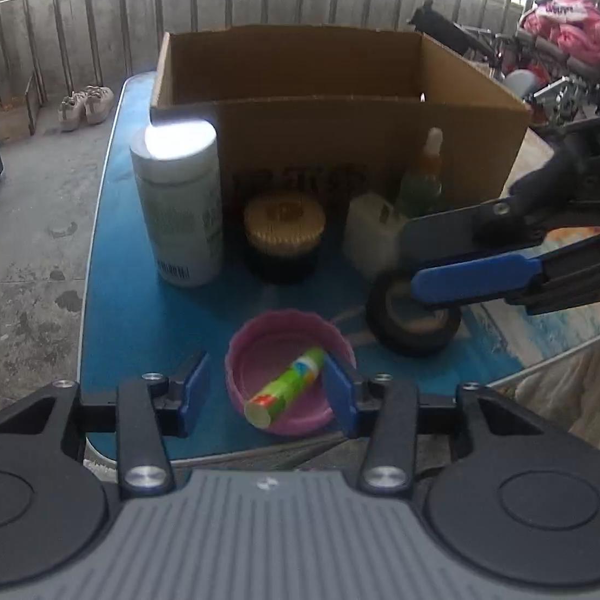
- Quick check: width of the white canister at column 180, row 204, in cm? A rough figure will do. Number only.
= 5
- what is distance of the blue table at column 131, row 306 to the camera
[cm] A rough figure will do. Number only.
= 27
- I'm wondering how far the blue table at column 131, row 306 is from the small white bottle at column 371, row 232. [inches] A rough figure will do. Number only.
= 7
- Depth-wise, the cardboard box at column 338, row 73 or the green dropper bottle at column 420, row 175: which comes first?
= green dropper bottle
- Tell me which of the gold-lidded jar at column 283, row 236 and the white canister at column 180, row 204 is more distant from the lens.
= gold-lidded jar
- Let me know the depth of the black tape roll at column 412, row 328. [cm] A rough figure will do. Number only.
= 25
